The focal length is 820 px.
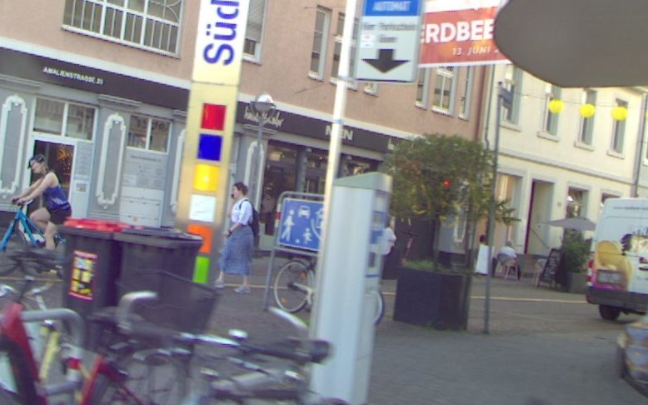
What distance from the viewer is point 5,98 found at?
16082 millimetres

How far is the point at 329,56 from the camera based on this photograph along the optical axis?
2274 centimetres

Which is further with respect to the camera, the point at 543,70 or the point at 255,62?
the point at 255,62

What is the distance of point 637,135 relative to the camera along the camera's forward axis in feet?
119

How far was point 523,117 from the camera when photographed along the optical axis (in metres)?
29.9

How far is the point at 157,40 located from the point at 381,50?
15198mm

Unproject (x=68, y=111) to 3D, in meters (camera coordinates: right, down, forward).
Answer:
(-5.55, -1.91, 17.26)

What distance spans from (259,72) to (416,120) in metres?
6.48

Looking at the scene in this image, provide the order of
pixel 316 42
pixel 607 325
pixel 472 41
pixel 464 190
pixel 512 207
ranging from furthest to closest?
pixel 512 207, pixel 316 42, pixel 472 41, pixel 607 325, pixel 464 190

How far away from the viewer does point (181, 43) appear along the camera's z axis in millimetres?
19226

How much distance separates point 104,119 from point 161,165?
1.95 m

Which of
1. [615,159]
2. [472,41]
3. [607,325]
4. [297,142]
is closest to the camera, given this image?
[607,325]

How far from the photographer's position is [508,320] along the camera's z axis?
14677 millimetres

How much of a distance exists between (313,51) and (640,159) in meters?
19.4

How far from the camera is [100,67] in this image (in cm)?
1753

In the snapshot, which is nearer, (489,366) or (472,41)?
(489,366)

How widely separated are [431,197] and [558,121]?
21355mm

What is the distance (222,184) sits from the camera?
27.4 feet

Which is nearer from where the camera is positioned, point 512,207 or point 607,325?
point 607,325

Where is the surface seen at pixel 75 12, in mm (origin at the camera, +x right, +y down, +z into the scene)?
(-5425, -3970, 17300)

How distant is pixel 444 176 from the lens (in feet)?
38.3

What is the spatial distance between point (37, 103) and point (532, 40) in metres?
10.8

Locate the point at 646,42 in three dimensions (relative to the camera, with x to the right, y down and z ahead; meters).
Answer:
(3.47, -1.69, 9.52)
